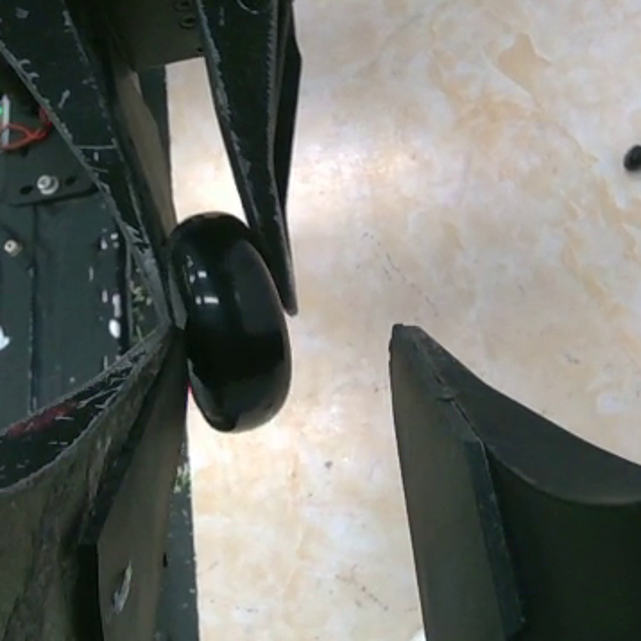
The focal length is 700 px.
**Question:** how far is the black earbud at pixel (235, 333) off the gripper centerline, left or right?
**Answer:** Left by 1.3 cm

